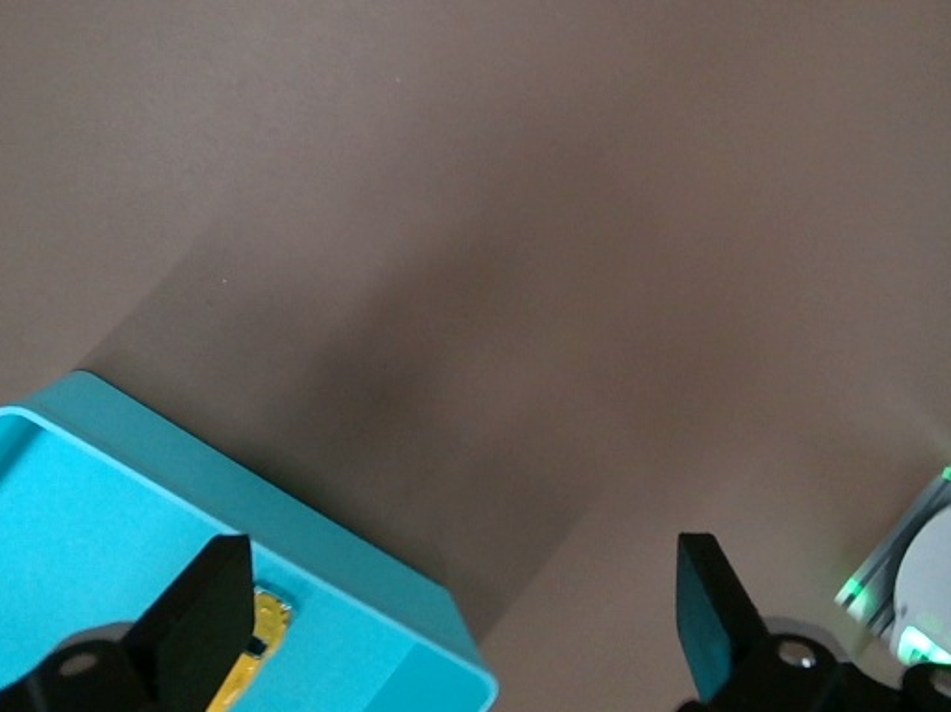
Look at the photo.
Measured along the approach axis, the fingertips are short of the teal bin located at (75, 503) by 26cm.
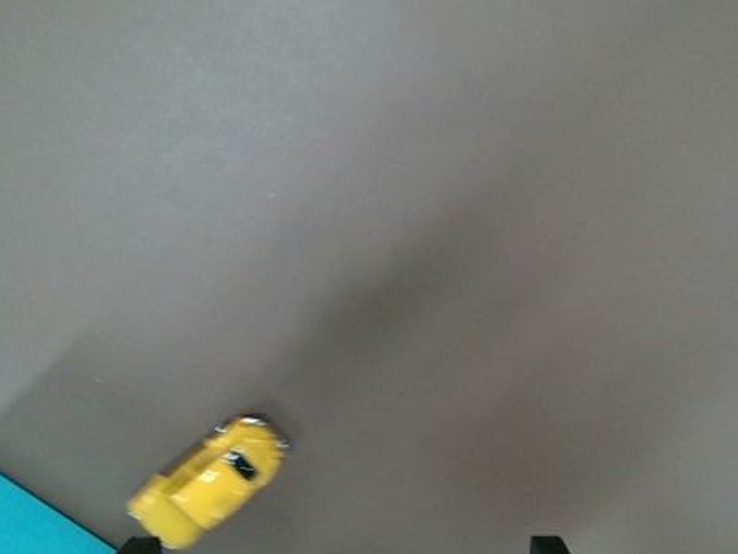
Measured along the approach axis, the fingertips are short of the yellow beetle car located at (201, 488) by 23cm.
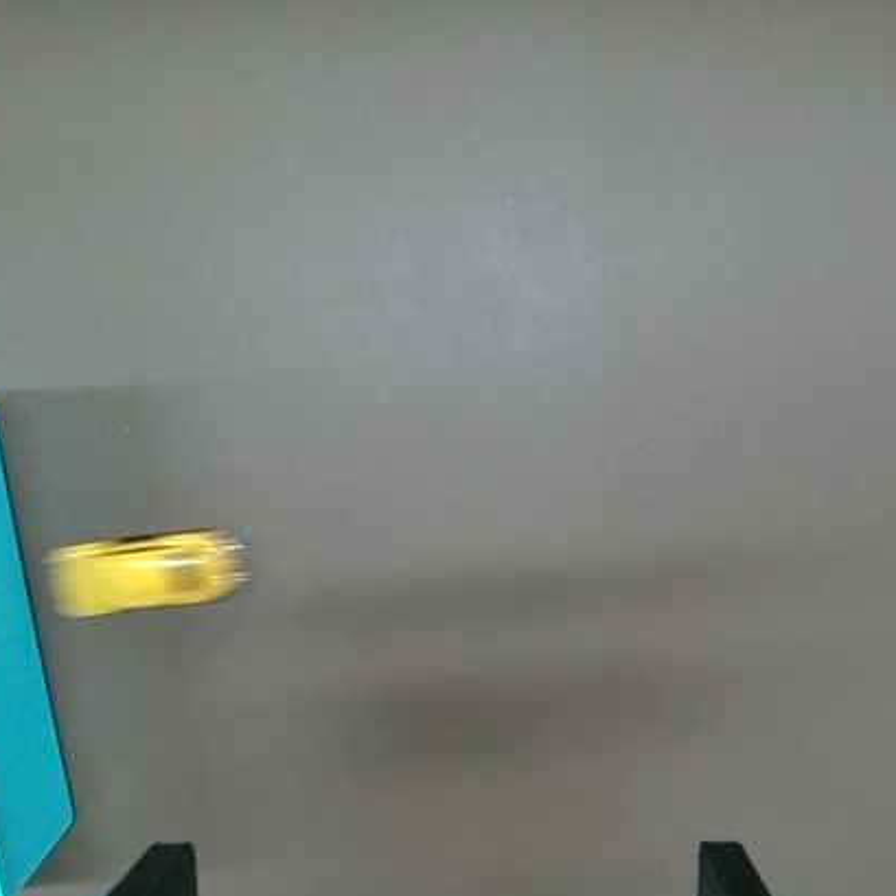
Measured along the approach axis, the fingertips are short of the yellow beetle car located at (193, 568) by 39cm.
